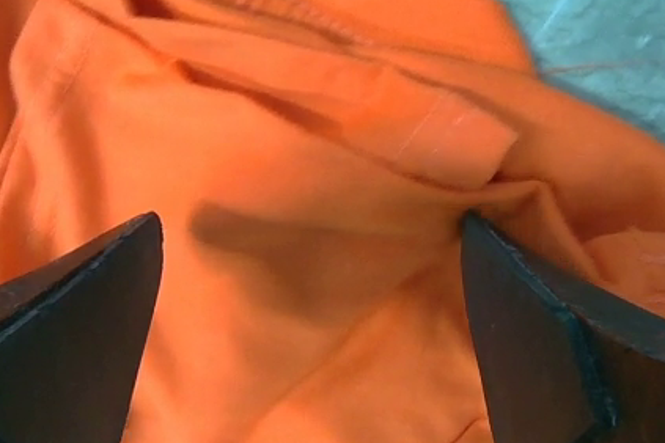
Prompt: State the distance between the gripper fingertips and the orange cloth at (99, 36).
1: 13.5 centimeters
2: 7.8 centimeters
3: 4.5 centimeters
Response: 2: 7.8 centimeters

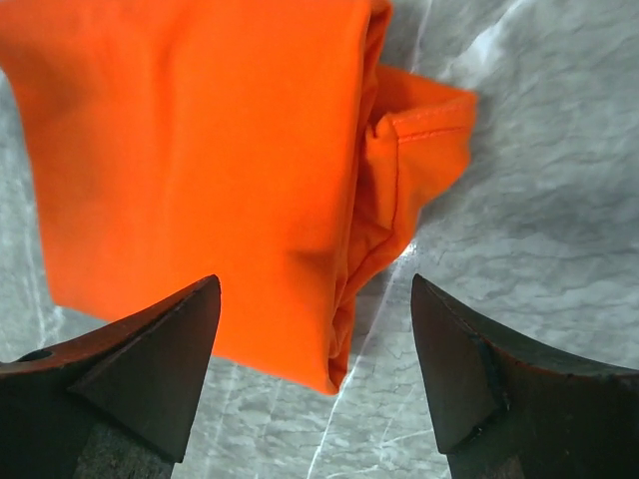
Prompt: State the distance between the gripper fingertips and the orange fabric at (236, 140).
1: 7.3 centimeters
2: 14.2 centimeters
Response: 1: 7.3 centimeters

